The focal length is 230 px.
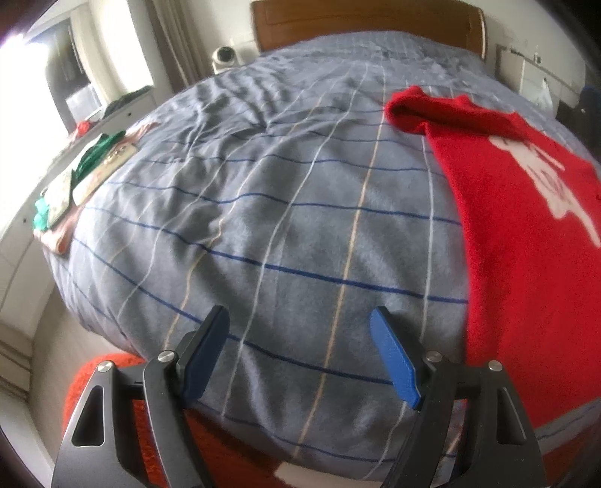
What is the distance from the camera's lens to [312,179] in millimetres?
171

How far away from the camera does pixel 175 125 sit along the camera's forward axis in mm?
356

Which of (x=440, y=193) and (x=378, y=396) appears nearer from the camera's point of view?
(x=378, y=396)

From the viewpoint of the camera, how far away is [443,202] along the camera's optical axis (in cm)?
13.5

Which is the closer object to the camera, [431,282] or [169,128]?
[431,282]

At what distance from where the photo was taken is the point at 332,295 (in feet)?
0.393

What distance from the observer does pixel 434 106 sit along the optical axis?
0.192 m

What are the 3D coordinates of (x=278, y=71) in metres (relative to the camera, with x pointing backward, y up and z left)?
(-0.578, 0.563, 0.063)

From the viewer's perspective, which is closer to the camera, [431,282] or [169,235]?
[431,282]

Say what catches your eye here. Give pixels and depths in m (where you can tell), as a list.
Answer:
- red sweater [526,240]
- bed [301,210]: 0.154 m

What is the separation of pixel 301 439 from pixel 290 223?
0.131 m

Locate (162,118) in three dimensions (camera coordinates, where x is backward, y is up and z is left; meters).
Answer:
(-0.422, 0.311, 0.325)

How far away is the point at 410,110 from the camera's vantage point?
19.9 centimetres

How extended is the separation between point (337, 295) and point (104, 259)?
19.8 cm

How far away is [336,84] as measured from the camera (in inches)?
13.53

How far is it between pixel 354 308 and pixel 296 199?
3.36 inches

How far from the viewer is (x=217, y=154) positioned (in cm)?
22.3

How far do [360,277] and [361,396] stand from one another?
64 mm
